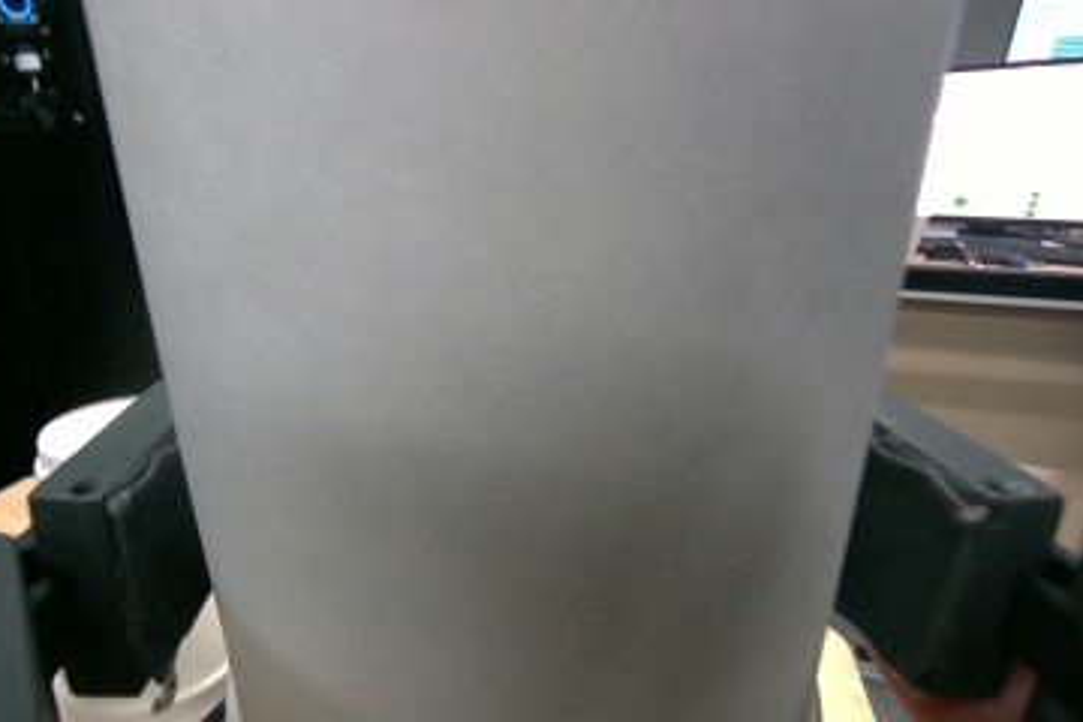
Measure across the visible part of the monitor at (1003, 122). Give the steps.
Physical size ≈ 35.0 cm
Edge pixels: (1003, 67), (1003, 221)
Size in pixels = 221 - 67 = 154 px
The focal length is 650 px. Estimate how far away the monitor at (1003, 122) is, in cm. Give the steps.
Depth = focal length × physical size / size in pixels = 650 × 35.0 / 154 = 147.7 cm
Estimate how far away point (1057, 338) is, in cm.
132.1
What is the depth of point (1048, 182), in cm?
150.3
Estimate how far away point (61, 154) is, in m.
1.337
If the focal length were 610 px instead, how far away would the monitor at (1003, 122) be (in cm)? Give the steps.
Depth = focal length × physical size / size in pixels = 610 × 35.0 / 154 = 138.6 cm
